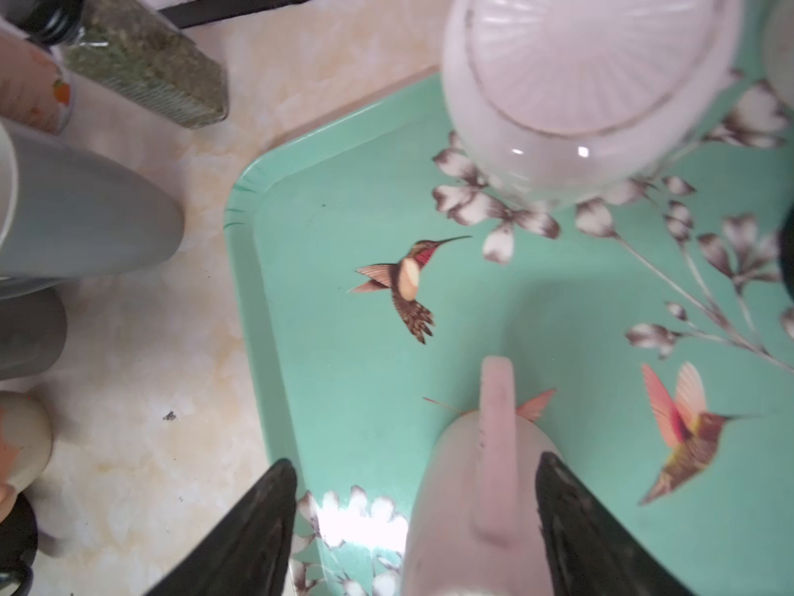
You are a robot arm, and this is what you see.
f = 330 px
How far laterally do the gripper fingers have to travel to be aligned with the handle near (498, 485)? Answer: 3.1 centimetres to the right
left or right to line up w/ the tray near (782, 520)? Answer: right
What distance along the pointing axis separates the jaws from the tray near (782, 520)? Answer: 3.1 centimetres
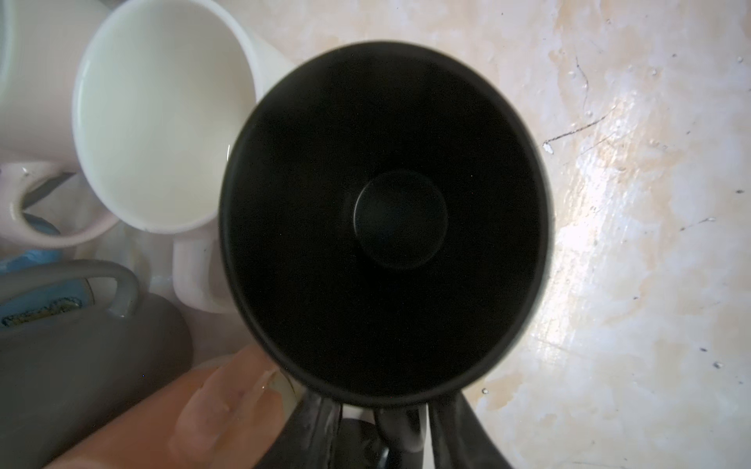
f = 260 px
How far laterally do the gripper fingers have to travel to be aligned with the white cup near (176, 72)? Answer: 9.0 centimetres to the left
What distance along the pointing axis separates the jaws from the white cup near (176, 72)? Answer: 7.4 centimetres
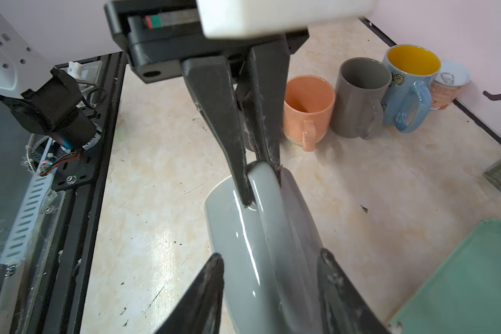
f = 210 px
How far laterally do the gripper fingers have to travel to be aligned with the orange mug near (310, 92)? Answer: 8.0 centimetres to the right
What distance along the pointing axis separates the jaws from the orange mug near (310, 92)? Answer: 32.3 centimetres
